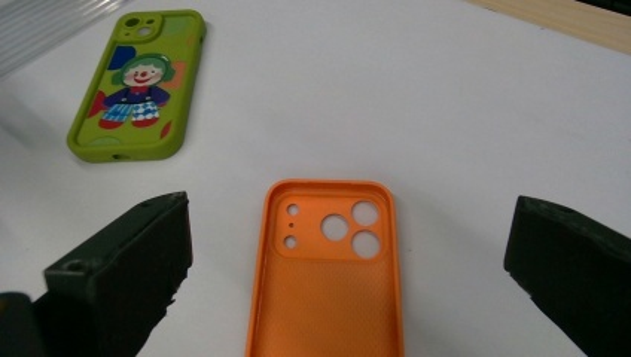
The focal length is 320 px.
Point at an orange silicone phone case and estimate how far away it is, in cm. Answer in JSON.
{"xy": [325, 313], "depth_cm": 16.7}
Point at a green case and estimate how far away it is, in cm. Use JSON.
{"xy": [133, 115], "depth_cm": 22.6}
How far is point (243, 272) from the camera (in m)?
0.180
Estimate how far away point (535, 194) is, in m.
0.195
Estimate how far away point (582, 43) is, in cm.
25.6
